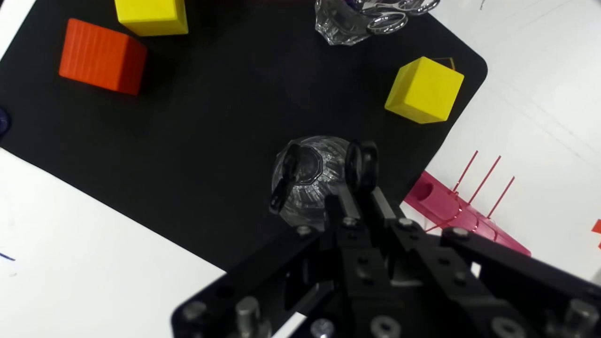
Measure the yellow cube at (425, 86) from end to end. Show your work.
Physical size ≈ 6.4 cm
Endpoints: (412, 120), (436, 62)
Size in pixels = sqrt((436 - 412)^2 + (120 - 62)^2) = 63 px
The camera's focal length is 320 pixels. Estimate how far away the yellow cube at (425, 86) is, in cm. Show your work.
Depth = focal length * physical size / size in pixels = 320 * 6.4 / 63 = 32.5 cm
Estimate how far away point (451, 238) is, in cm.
12.0
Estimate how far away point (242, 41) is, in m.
0.339
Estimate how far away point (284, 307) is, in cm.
10.6
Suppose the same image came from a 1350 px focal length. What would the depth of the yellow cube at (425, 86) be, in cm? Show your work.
Depth = focal length * physical size / size in pixels = 1350 * 6.4 / 63 = 137.1 cm
